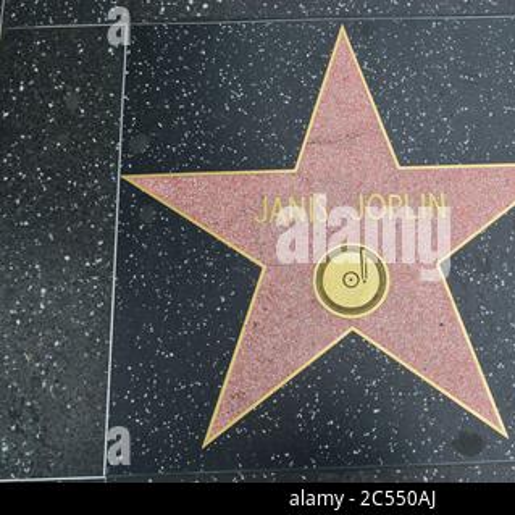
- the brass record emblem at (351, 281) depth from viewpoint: 2.1 metres.
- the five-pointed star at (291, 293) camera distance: 2.1 metres.
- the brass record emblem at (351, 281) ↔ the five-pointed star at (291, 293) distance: 0.1 metres.
